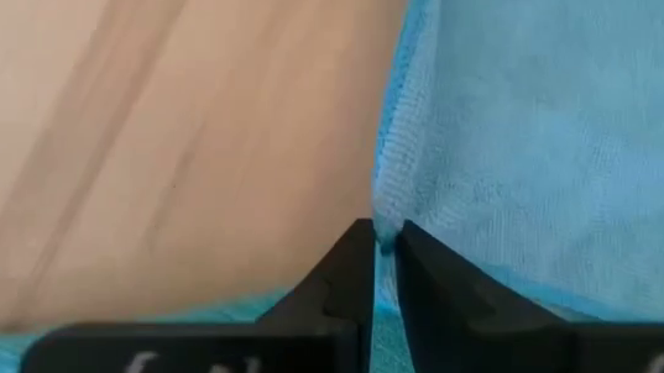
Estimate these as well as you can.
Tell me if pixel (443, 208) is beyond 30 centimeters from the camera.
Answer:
No
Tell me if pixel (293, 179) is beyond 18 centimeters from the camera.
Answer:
No
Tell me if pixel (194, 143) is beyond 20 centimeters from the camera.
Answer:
No
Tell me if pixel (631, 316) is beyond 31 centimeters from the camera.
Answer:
No
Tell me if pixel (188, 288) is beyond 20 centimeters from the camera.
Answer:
No
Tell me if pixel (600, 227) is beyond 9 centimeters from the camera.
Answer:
Yes
